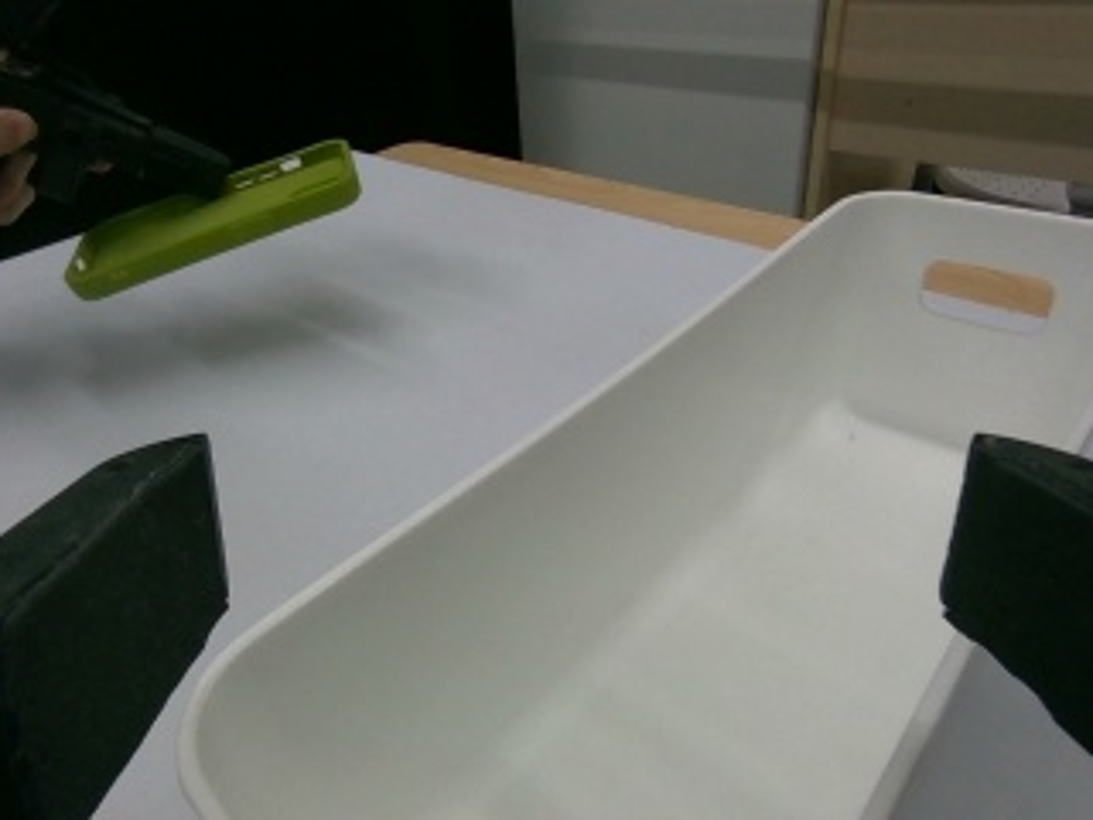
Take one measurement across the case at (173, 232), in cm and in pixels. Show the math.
Actual size ≈ 14.9 cm
Opposite edges: (66, 272), (352, 167)
Size in the image = √((352 − 66)² + (272 − 167)²) = 305 px
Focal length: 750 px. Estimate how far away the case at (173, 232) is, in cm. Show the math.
Depth = focal length × actual size / size in the image = 750 × 14.9 / 305 = 36.6 cm
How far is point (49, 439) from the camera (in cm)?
36.3
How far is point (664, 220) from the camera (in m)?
0.550
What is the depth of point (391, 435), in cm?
33.6
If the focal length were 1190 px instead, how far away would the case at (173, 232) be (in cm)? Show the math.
Depth = focal length × actual size / size in the image = 1190 × 14.9 / 305 = 58.1 cm
